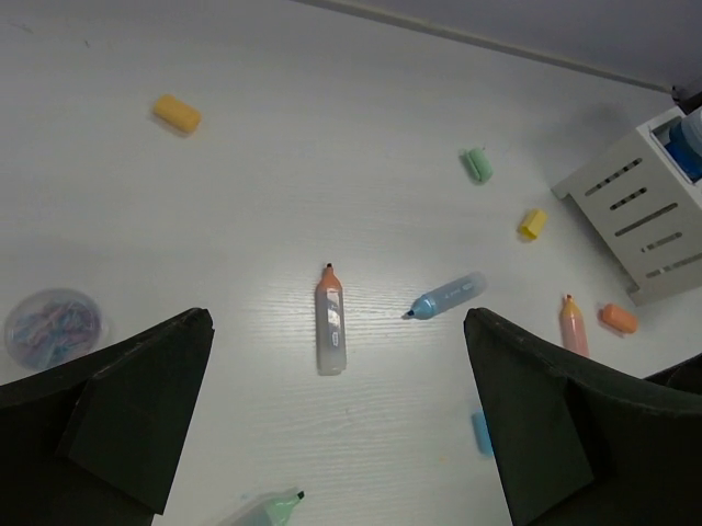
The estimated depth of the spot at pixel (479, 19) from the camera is 643 millimetres.
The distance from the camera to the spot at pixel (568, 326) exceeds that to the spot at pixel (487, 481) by 91 millimetres.
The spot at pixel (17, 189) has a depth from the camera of 351 millimetres.
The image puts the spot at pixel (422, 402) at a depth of 400 millimetres.
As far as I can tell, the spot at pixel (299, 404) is 363 millimetres from the camera.
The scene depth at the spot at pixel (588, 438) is 73 millimetres.
